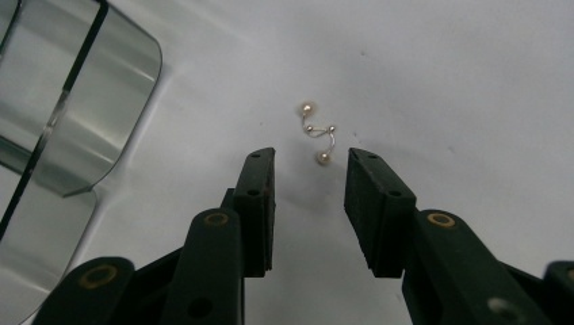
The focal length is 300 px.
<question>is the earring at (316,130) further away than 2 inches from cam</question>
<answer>Yes</answer>
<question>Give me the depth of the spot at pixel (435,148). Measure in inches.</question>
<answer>About 4.8 inches</answer>
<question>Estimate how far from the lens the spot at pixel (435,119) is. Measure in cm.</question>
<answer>About 12.0 centimeters</answer>
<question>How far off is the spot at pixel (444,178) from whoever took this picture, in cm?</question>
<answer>About 12.2 centimeters</answer>
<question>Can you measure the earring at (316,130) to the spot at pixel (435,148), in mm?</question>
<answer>About 50 millimeters</answer>
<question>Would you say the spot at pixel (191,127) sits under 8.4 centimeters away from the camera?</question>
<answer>No</answer>
